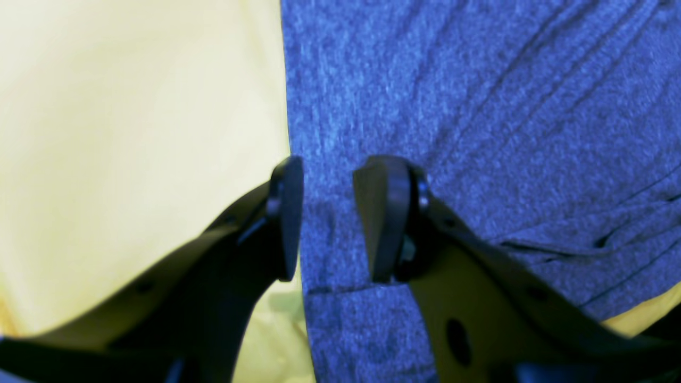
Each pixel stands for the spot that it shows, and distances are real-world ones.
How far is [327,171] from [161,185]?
0.333 feet

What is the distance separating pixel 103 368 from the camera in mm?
42

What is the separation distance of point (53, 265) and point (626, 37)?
0.41 m

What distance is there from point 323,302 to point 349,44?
0.17m

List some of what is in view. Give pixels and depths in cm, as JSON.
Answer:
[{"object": "T-shirt", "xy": [479, 133], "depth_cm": 19.9}, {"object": "yellow-orange cloth sheet", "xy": [133, 133], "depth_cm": 17.2}]

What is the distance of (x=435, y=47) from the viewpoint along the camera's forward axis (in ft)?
0.63

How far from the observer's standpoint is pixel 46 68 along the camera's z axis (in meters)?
0.16

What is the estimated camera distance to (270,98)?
0.18m

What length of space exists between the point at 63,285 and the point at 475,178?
0.887 ft

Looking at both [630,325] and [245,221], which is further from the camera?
[630,325]

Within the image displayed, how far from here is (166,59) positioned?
172 millimetres

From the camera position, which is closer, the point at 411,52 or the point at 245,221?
the point at 245,221

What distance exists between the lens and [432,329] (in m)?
0.09

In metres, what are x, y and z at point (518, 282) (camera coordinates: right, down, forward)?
(0.037, 0.019, 0.063)

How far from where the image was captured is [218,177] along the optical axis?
17.9cm

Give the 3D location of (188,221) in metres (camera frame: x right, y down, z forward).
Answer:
(-0.098, 0.017, 0.178)

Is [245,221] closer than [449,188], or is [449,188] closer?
[245,221]

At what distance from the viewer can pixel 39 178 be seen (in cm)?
16.6
